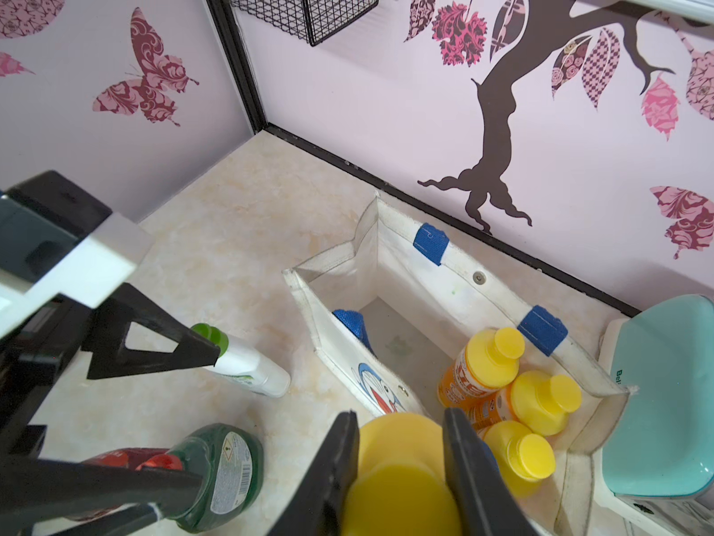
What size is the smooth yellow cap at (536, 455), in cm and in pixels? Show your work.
True span ≈ 3.5 cm
Opposite edges: (509, 464), (552, 450)
Span in the image = √((552 - 509)² + (464 - 450)²) = 45 px
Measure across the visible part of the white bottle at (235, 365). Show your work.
True span ≈ 4.6 cm
Opposite edges: (229, 380), (247, 342)
Span in the image = √((247 - 229)² + (380 - 342)²) = 42 px
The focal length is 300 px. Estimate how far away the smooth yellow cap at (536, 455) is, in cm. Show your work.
Distance = focal length · true span / span in the image = 300 · 3.5 / 45 = 23.3 cm
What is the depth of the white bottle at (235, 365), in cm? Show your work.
Distance = focal length · true span / span in the image = 300 · 4.6 / 42 = 32.9 cm
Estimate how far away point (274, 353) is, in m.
0.486
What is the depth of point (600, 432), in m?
0.250
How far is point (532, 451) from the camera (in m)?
0.233
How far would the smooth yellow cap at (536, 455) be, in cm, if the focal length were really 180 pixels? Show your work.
Distance = focal length · true span / span in the image = 180 · 3.5 / 45 = 14.0 cm
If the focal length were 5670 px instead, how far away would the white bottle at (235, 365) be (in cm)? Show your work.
Distance = focal length · true span / span in the image = 5670 · 4.6 / 42 = 621.0 cm
